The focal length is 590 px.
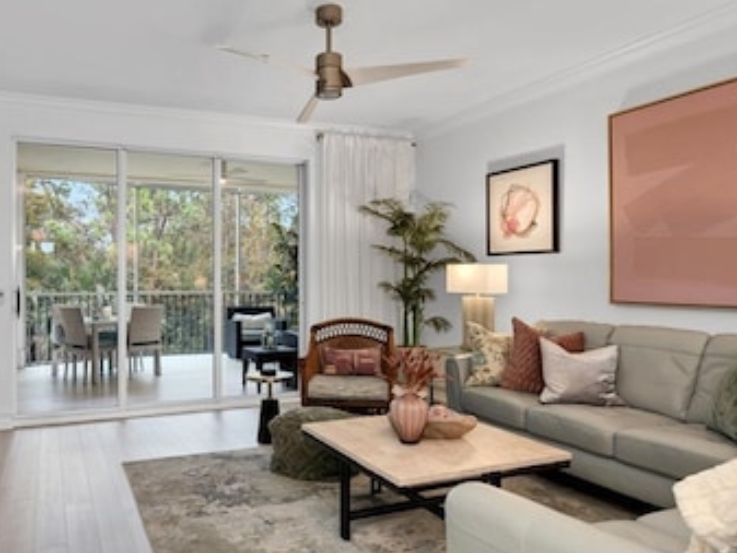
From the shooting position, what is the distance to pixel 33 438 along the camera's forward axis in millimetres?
4182

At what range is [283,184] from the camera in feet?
19.7

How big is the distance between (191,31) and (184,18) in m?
0.19

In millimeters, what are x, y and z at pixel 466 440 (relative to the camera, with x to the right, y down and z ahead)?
(438, 786, 2922)

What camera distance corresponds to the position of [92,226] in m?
5.03

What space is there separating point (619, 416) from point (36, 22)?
405 centimetres

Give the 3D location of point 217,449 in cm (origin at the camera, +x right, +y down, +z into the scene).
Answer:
(-111, 124, 409)

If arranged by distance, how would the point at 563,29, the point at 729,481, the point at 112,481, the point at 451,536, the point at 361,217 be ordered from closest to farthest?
the point at 729,481 < the point at 451,536 < the point at 112,481 < the point at 563,29 < the point at 361,217

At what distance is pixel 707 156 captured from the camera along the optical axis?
3.89m

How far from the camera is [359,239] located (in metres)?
6.09

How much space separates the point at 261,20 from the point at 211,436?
3006mm

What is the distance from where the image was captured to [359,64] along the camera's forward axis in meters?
4.27

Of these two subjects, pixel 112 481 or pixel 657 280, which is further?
pixel 657 280

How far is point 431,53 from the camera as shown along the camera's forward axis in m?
4.22

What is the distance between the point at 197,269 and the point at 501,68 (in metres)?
3.14

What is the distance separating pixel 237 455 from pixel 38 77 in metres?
3.20

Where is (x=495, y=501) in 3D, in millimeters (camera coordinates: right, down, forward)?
(296, 558, 1521)

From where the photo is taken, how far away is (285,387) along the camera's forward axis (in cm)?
608

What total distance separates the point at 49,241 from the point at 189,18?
2.63 metres

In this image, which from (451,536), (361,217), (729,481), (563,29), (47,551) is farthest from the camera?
(361,217)

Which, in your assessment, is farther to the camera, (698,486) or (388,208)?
(388,208)

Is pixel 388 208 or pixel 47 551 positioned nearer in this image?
pixel 47 551

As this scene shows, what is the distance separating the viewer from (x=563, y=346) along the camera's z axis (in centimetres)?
409
